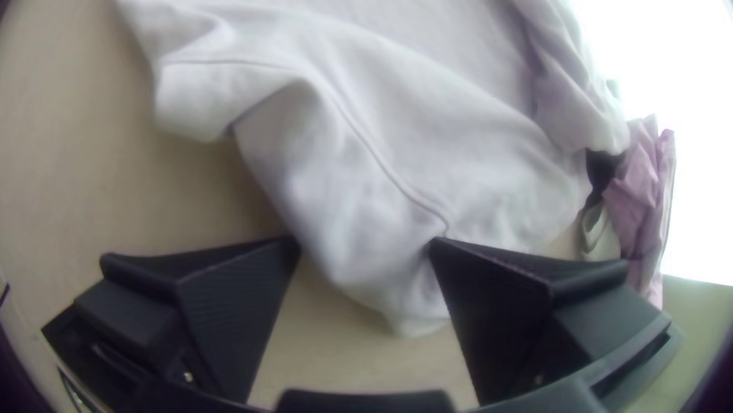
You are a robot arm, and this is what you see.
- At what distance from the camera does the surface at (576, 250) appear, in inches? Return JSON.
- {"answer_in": 8.0}
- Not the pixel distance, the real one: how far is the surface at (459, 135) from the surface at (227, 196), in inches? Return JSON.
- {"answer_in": 4.5}
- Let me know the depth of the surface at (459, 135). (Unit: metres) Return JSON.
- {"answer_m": 0.129}
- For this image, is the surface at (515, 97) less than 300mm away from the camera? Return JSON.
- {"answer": true}
